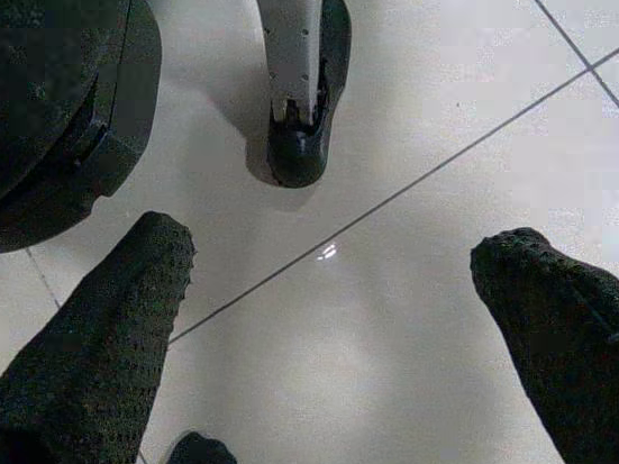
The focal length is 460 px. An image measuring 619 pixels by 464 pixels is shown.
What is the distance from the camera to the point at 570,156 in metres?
0.477

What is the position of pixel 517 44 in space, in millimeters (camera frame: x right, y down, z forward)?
(223, -201, 485)

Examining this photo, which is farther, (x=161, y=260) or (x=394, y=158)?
(x=394, y=158)

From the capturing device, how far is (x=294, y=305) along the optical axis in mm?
516

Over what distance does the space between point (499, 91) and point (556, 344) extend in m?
0.471

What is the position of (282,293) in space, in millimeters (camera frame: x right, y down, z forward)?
(-31, 71, 519)

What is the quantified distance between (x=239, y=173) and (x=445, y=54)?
26.3cm

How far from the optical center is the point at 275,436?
1.692 feet

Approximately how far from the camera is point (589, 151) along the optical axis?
0.475m

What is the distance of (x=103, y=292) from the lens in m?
0.071

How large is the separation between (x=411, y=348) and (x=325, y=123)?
26.0 centimetres

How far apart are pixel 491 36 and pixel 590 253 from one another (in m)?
0.251

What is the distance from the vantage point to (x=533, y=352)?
85 mm

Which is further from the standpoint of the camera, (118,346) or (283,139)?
(283,139)

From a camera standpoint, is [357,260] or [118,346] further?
[357,260]

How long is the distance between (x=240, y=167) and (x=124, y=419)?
18.38 inches

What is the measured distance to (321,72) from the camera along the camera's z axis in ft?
1.449

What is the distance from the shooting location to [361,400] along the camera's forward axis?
1.658 feet

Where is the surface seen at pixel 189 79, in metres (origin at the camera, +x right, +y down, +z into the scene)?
(-0.141, -0.178, 0.519)

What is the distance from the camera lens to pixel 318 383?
51.2 centimetres

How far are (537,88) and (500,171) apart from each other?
97 mm
